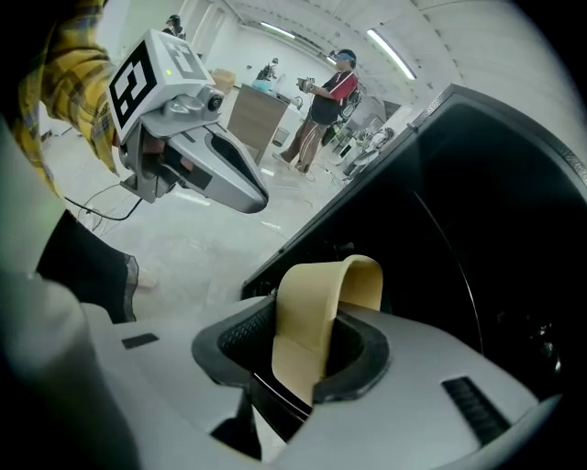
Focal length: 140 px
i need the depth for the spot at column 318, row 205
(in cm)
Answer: 170 centimetres
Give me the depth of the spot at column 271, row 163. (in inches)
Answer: 64 inches
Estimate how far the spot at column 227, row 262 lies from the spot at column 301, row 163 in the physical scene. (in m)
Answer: 1.65 metres
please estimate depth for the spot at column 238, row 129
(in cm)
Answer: 110 centimetres
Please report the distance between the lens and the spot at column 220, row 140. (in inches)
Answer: 5 inches
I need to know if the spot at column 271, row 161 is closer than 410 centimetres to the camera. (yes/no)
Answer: yes
